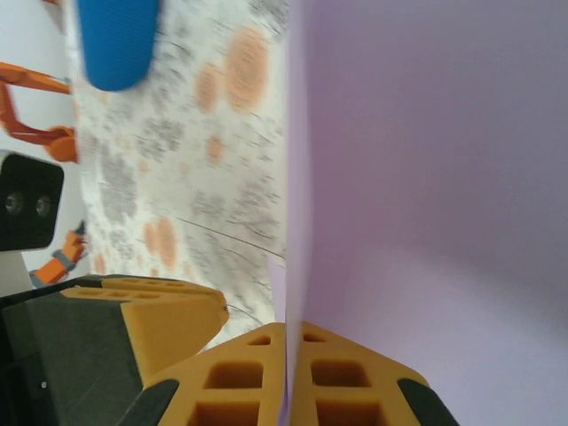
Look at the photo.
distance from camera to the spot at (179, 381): 6 centimeters.
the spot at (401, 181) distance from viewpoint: 12 centimeters.
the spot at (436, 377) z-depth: 12 centimeters.
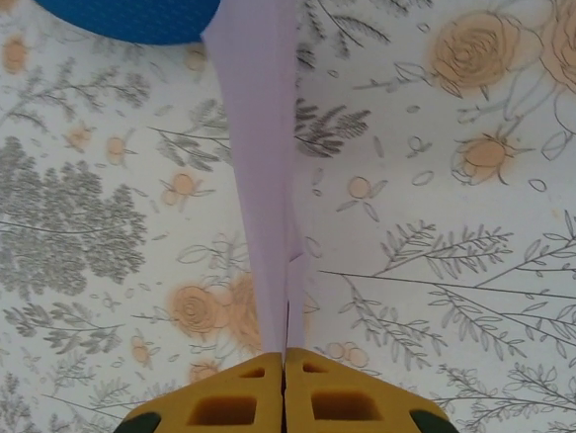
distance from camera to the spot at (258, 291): 19 centimeters.
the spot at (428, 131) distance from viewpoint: 15 centimeters.
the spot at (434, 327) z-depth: 16 centimeters.
